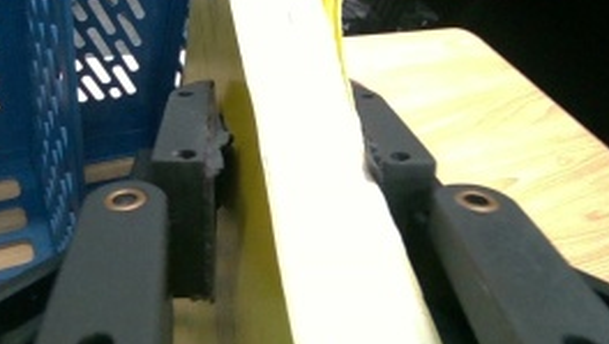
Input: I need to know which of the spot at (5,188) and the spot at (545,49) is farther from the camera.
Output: the spot at (545,49)
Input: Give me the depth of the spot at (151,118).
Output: approx. 13.2 in
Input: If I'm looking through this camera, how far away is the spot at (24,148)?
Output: approx. 11.6 in
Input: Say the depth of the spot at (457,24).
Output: approx. 63.0 in
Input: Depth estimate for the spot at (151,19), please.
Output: approx. 10.8 in
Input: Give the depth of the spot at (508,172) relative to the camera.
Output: approx. 18.6 in
